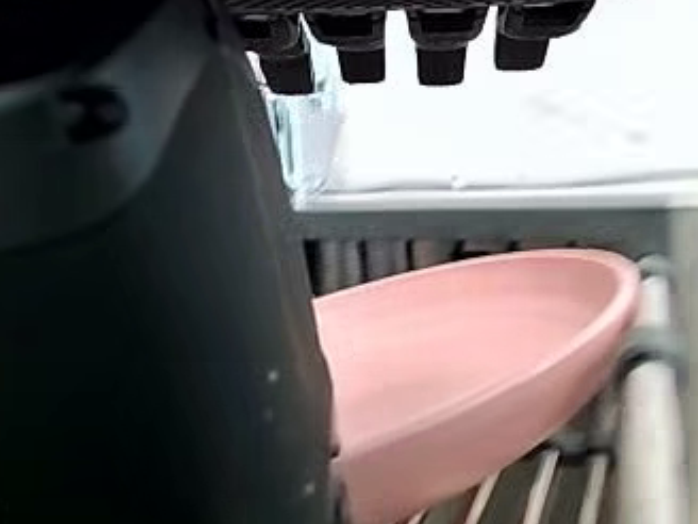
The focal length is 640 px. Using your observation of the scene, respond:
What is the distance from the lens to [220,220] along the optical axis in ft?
0.19

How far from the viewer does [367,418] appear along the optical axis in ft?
0.66

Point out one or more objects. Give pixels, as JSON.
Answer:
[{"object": "plate", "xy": [477, 341]}]

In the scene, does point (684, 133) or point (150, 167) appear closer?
point (150, 167)

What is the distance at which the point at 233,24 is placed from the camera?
2.57 inches

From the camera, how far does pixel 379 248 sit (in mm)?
344

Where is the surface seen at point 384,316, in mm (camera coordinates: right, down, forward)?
(15, 22, 255)

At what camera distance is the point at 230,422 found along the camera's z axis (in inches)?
2.47

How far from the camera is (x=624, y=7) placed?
16.34 inches

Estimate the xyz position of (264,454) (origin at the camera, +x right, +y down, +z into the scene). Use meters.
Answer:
(-0.008, 0.019, 0.067)

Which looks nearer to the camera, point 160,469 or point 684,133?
point 160,469

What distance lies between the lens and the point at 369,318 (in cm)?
25.7

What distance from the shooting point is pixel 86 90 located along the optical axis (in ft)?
0.16

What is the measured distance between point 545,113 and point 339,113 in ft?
0.53

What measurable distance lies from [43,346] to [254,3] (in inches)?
1.53

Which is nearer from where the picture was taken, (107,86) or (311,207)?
(107,86)

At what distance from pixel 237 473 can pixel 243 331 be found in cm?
1.4

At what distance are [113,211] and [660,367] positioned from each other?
114 millimetres
